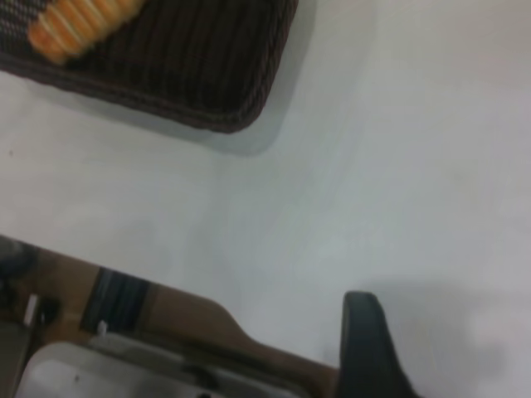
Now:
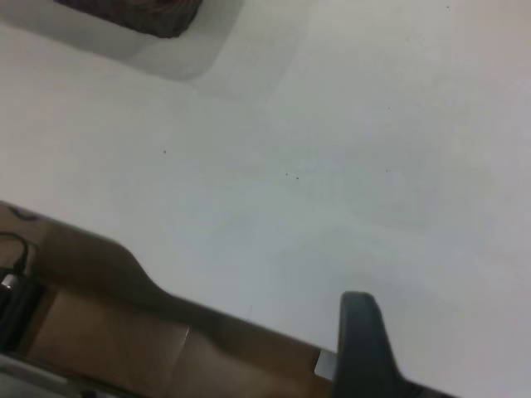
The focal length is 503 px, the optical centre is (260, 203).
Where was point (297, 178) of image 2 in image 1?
[356, 237]
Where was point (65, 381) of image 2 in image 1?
[181, 359]
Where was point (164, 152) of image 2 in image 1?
[242, 222]
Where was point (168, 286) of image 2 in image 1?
[257, 337]
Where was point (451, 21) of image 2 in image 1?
[497, 66]
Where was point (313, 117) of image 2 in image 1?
[367, 178]
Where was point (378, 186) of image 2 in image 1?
[430, 238]
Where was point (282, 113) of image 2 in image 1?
[339, 177]
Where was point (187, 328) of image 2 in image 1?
hidden
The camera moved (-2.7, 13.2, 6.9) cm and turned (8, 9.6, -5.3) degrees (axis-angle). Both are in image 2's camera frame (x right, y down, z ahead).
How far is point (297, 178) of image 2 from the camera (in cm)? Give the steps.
Match in image 1: (356, 237)
Lens distortion: small
Corrected for the turn = (356, 237) rotated by (-8, -9.6, 5.3) degrees = (265, 312)
Shift in y = 312 − 178 = 134 px
Pixels from centre = 312 − 203 = 109 px
Depth = (focal length × move down − pixels from centre × move ahead) ÷ shift = (503 × 13.2 − 109 × 6.9) ÷ 134 = (6639.6 − 752.1) ÷ 134 = 5887.5 ÷ 134 = 43.9 cm
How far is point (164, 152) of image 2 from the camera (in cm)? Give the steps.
Match in image 1: (242, 222)
Lens distortion: small
Corrected for the turn = (242, 222) rotated by (-8, -9.6, 5.3) degrees = (150, 289)
Shift in y = 289 − 152 = 137 px
Pixels from centre = 289 − 203 = 86 px
Depth = (focal length × move down − pixels from centre × move ahead) ÷ shift = (503 × 13.2 − 86 × 6.9) ÷ 137 = (6639.6 − 593.4) ÷ 137 = 6046.2 ÷ 137 = 44.1 cm
